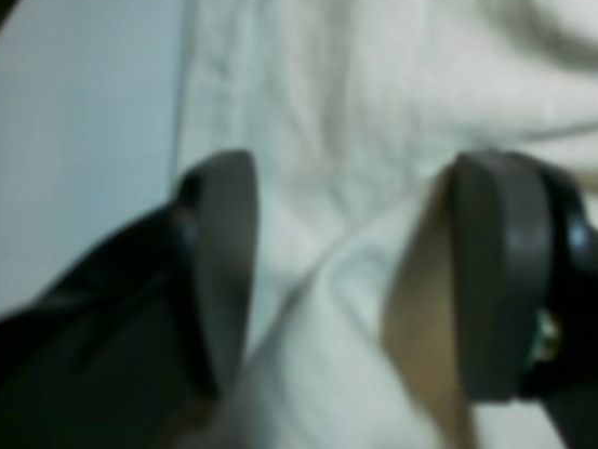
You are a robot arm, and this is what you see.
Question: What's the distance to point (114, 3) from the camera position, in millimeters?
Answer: Close to 175 mm.

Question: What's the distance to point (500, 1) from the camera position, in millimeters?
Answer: Close to 135 mm.

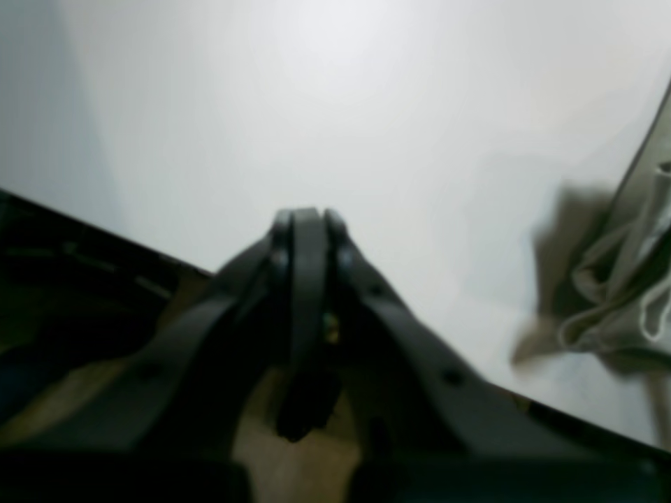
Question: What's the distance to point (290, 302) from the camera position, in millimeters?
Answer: Close to 98 mm.

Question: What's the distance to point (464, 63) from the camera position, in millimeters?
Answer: Close to 203 mm.

